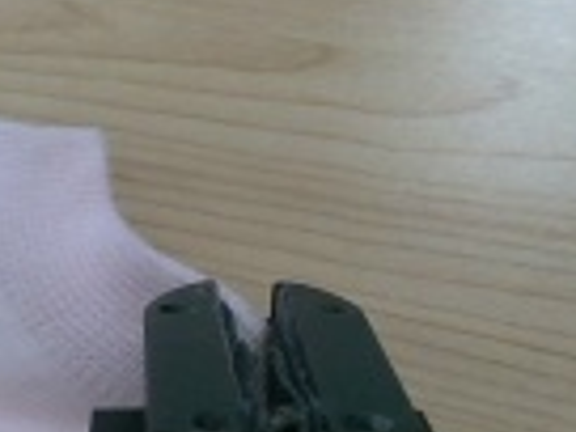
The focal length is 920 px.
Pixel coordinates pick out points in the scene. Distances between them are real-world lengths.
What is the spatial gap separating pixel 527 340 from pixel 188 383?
7.1cm

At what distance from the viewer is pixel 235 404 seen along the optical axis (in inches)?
3.17

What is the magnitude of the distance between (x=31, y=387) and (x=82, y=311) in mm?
10

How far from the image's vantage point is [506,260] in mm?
148

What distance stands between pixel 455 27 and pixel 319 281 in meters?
0.07

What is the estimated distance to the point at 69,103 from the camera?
165 mm

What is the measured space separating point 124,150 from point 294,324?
0.07 m

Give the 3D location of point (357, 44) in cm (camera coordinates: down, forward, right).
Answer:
(-3.1, 17.9, 1.2)

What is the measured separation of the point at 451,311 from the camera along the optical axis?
5.56 inches

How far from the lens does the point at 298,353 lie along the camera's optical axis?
0.09m

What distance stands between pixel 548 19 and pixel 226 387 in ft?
0.41

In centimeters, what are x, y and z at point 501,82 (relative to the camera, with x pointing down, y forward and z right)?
(-2.3, 17.3, 3.7)

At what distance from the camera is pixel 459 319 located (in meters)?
0.14

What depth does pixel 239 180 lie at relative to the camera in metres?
0.16

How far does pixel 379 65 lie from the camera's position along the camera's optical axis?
17.5cm

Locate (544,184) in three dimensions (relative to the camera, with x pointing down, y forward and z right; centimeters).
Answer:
(-0.5, 15.8, 4.1)

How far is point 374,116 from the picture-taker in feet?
0.55

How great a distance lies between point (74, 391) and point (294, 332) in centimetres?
2.6
